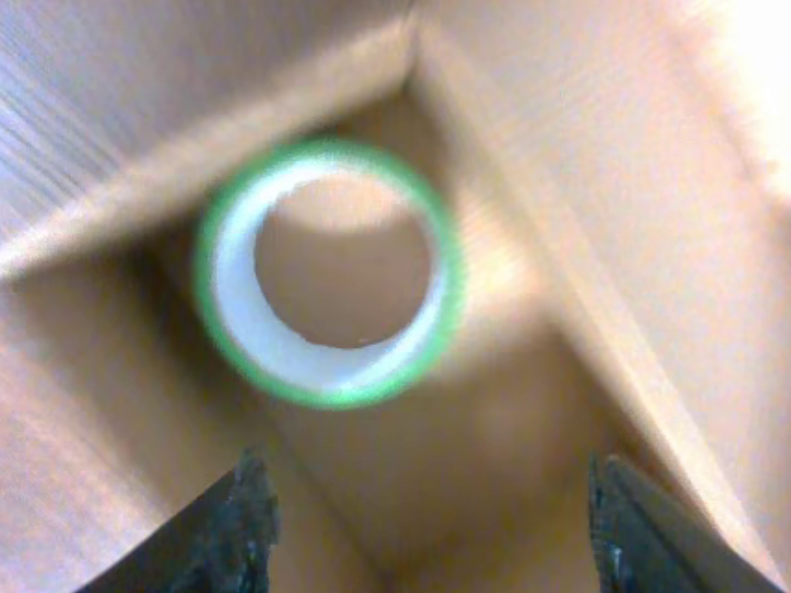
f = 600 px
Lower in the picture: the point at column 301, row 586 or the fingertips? The point at column 301, row 586 is lower in the picture.
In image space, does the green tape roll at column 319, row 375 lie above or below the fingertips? In the shot, the green tape roll at column 319, row 375 is above the fingertips.
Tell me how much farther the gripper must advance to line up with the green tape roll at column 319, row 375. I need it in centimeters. Approximately 11.4 cm.
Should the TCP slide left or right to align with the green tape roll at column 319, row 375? From what I can see, left.
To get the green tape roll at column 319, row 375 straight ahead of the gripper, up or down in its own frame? Go down.
